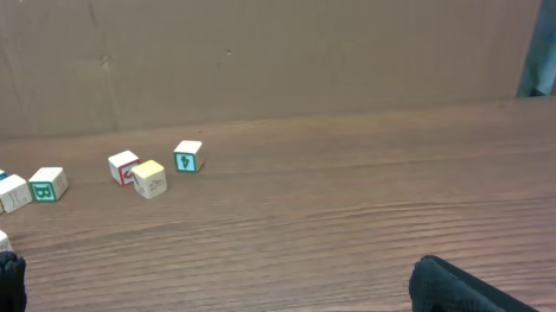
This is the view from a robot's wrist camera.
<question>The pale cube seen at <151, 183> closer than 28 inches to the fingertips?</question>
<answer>yep</answer>
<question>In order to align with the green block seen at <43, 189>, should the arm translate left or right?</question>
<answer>left</answer>
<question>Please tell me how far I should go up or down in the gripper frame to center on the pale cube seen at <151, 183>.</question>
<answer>16.9 centimetres down</answer>
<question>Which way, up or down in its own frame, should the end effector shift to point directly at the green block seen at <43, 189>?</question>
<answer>down</answer>
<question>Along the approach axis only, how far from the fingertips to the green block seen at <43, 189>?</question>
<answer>around 31.6 centimetres</answer>
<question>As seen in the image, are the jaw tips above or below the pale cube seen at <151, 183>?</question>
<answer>below</answer>
